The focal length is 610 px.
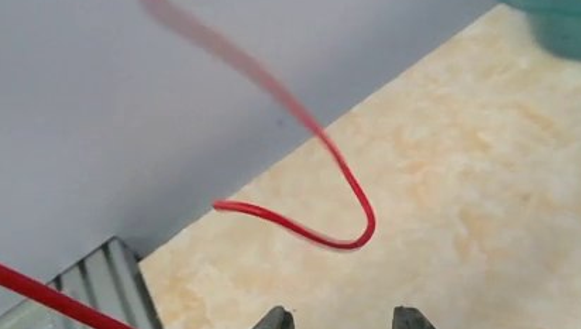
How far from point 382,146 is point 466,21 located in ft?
0.688

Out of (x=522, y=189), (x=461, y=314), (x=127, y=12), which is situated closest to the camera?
(x=461, y=314)

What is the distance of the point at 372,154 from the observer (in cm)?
57.8

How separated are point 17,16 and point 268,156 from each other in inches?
10.12

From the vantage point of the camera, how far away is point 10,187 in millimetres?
584

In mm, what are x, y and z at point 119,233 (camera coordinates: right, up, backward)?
(-177, -74, -660)

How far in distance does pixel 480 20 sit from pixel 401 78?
0.103 meters

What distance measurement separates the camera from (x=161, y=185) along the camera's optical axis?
2.131 ft

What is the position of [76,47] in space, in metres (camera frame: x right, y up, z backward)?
(-0.175, 0.095, -0.542)

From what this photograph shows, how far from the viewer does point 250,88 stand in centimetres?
63.0

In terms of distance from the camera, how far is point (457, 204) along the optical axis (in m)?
0.500

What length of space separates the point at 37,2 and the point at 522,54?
1.381 ft

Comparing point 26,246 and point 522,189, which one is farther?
point 26,246

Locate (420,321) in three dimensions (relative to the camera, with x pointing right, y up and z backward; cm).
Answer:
(2.8, -3.4, -12.7)

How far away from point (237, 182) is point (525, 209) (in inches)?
12.32

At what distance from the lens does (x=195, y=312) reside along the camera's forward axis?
0.550m

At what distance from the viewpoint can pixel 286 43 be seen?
0.619 meters

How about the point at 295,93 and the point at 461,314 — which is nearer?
the point at 461,314

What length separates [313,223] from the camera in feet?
1.824

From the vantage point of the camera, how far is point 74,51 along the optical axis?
543 mm

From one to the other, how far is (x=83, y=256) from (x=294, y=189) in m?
0.239

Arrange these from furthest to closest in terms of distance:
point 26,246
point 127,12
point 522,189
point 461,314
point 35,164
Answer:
1. point 26,246
2. point 35,164
3. point 127,12
4. point 522,189
5. point 461,314
